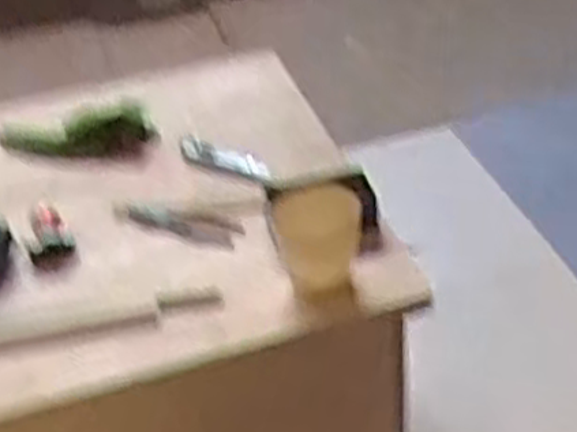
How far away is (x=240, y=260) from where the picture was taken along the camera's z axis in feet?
5.170

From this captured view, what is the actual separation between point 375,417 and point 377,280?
0.230 meters

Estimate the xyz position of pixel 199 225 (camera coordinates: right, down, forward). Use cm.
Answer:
(-14.5, 1.6, 165.0)

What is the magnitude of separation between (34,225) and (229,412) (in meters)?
0.437

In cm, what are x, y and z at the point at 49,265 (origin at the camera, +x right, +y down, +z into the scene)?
(-38.2, 7.9, 163.1)

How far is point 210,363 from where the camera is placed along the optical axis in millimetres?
1479

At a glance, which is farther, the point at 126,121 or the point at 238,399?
the point at 126,121

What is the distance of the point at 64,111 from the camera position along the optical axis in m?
1.938

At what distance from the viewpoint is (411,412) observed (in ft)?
5.327

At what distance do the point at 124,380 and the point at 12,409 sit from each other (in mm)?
167

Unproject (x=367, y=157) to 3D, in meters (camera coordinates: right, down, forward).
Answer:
(0.223, -0.165, 2.811)

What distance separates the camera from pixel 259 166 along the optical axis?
5.738ft

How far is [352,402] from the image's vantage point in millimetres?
1562

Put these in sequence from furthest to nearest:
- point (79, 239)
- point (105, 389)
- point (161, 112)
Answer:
point (161, 112) → point (79, 239) → point (105, 389)

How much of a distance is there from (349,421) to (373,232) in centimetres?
30.4

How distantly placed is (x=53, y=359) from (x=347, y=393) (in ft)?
1.451

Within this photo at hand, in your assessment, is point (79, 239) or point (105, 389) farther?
point (79, 239)

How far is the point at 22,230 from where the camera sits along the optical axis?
1.627 metres

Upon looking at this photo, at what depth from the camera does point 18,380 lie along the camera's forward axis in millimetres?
1474

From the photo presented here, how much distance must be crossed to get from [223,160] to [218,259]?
0.280 m

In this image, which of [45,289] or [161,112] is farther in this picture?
[161,112]

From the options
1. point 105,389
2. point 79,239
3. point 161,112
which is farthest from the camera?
point 161,112

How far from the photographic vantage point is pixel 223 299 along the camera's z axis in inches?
58.73
